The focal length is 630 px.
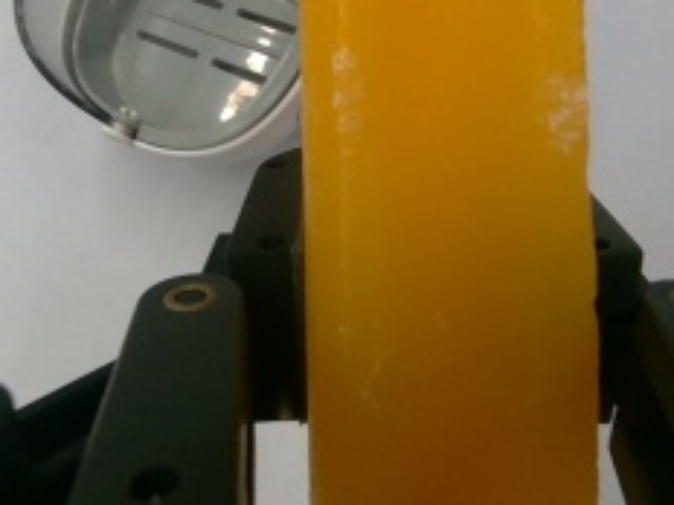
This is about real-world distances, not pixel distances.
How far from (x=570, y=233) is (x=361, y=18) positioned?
3.4 centimetres

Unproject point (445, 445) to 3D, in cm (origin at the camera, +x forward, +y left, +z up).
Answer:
(7.2, -1.2, -2.2)

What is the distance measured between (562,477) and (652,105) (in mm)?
164

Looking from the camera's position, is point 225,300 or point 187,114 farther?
point 187,114

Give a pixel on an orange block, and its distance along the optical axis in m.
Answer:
(445,219), 0.071 m

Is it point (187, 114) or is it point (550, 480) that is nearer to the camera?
point (550, 480)

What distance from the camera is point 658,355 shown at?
70 mm

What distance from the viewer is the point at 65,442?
0.072 m

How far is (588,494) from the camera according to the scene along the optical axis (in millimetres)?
73

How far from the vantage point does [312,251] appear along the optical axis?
0.245ft

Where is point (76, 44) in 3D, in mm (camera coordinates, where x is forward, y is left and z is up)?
(189, 78, 62)

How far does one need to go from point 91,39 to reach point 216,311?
151 millimetres

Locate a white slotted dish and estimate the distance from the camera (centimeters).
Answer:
(164,24), 19.3 centimeters

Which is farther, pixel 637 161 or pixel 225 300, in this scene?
pixel 637 161

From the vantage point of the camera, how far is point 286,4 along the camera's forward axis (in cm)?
17.8

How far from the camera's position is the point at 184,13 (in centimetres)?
19.1

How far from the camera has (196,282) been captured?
81mm

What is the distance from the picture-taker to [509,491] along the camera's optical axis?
0.072 meters

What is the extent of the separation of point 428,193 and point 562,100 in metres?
0.019
